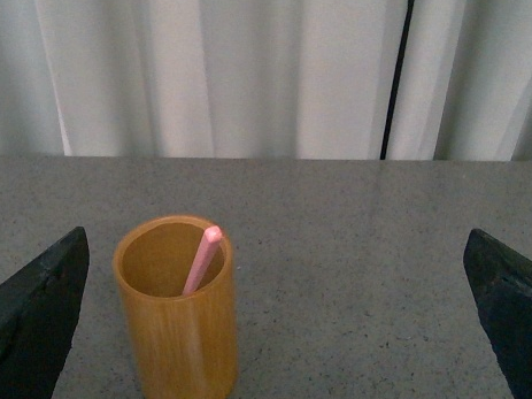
Sideways and up-down adjustment to point the claw at the holder at (178, 328)? (in mm) Roughly is fine. Say it as you would aloud.
left: forty millimetres and down: one hundred seventy-two millimetres

Please estimate how far the holder at (178, 328) lies ahead of the gripper tips along its pointing axis. (in mm) Roughly is fine. Say it as you would aloud.
one hundred eight millimetres

